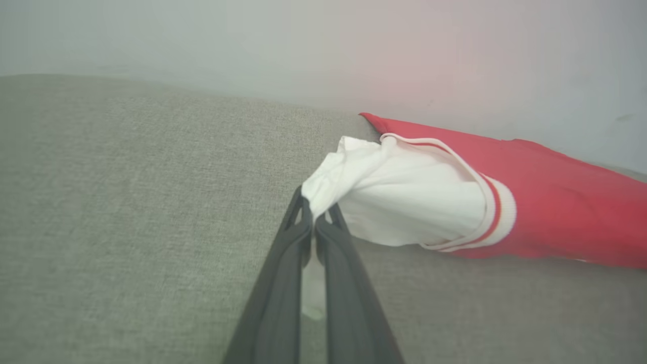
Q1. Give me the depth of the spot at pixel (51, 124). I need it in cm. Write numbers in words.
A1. twenty-one centimetres

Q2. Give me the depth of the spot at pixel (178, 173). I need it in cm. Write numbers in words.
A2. twenty centimetres

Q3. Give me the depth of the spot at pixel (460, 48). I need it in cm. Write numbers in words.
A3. forty centimetres

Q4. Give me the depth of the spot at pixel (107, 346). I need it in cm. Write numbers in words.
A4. twelve centimetres

